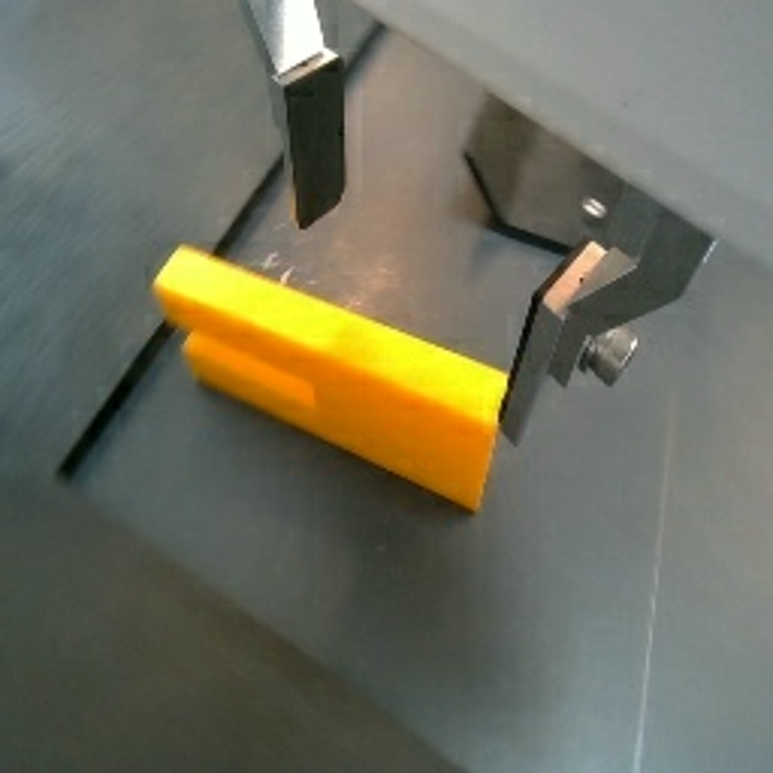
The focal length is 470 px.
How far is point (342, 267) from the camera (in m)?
0.276
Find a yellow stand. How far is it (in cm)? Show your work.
Location: (424, 412)
Opposite edges: (155, 283), (490, 442)
Size in the image = sqrt((490 - 155)^2 + (442 - 283)^2) = 371 px
Physical size: about 14.8 cm
Depth = focal length * physical size / size in the image = 470 * 14.8 / 371 = 18.7 cm
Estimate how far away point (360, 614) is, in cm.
18.9
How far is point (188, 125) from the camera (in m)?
0.274
